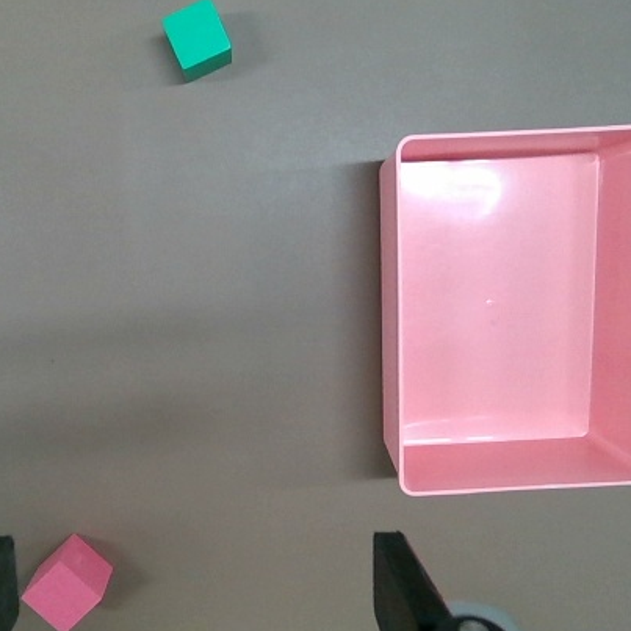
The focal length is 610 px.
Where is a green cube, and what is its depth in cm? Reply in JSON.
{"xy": [194, 30], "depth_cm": 54.9}
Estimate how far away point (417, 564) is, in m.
0.128
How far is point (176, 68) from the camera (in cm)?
59.3
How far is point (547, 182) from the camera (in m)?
0.609
